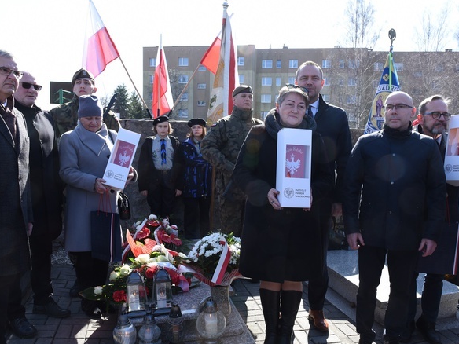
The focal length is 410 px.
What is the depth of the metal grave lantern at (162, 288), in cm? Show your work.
Opposite edges: (161, 267), (161, 309)
Actual size ~ 36.9 cm
Size in the image = 309 - 267 = 42 px
Depth = focal length * actual size / size in the image = 410 * 36.9 / 42 = 360.2 cm
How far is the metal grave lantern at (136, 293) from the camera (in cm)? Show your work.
Opposite edges: (135, 270), (136, 311)
Actual size ~ 35.6 cm
Size in the image = sqrt((136 - 135)**2 + (311 - 270)**2) = 41 px
Depth = focal length * actual size / size in the image = 410 * 35.6 / 41 = 356.0 cm
